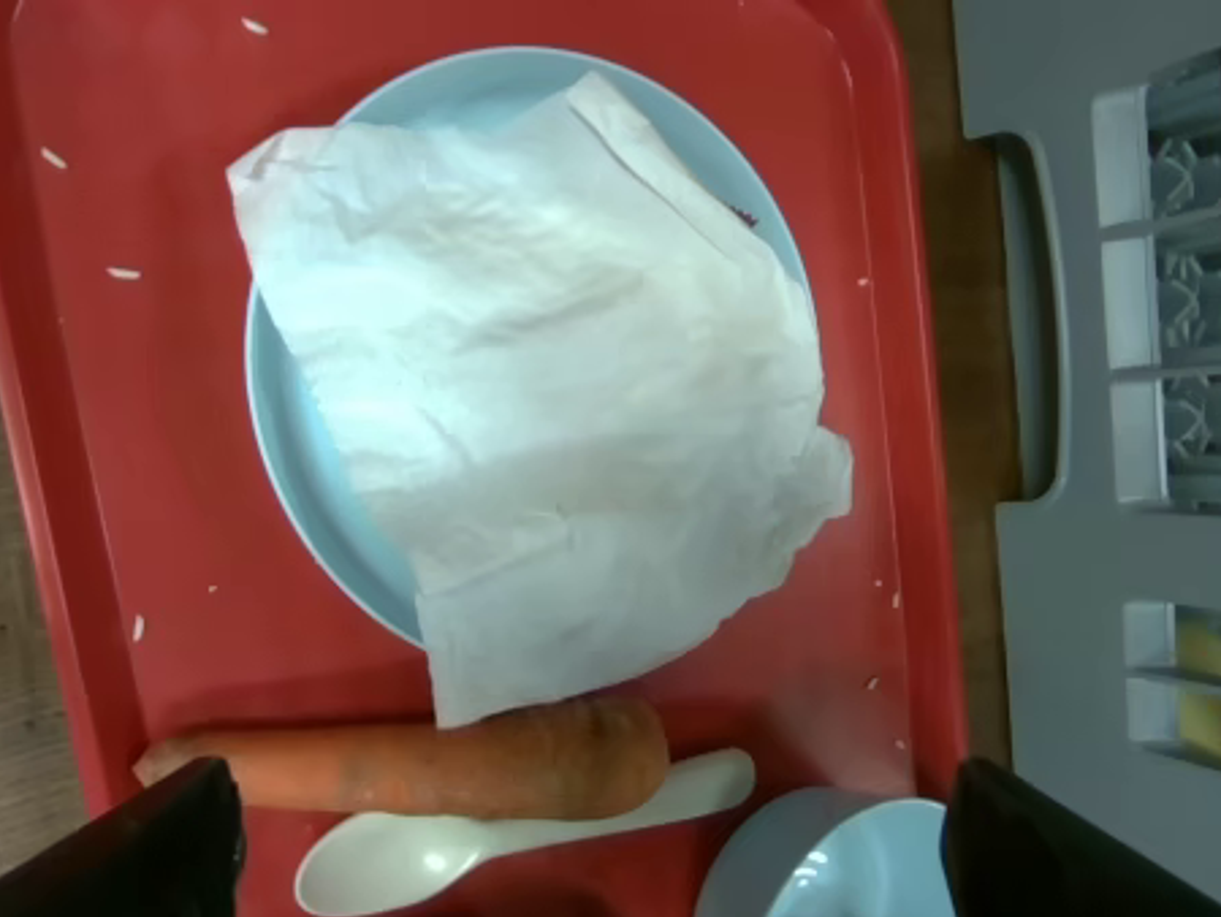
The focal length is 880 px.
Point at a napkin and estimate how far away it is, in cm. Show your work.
Position in the image: (541, 313)
Opposite edges: (466, 132), (681, 651)
Apparent size = √((681 - 466)² + (651 - 132)²) = 562 px
Physical size ≈ 15.7 cm
Distance = focal length · physical size / apparent size = 880 · 15.7 / 562 = 24.6 cm
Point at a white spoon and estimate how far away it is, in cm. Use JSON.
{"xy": [386, 858], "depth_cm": 25.2}
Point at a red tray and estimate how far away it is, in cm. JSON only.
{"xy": [139, 85], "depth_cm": 22.5}
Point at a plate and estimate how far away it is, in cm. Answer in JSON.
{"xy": [470, 90], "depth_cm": 24.1}
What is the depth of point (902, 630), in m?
0.353
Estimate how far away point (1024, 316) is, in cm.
36.5
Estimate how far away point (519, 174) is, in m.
0.233
